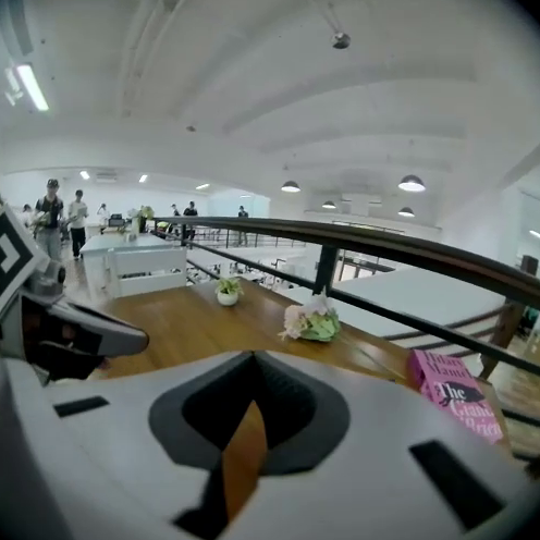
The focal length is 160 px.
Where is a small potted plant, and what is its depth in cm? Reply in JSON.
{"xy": [229, 289], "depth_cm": 48.0}
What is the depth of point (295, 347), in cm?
33.7
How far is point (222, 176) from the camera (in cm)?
413.8
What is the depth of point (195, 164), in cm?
360.5
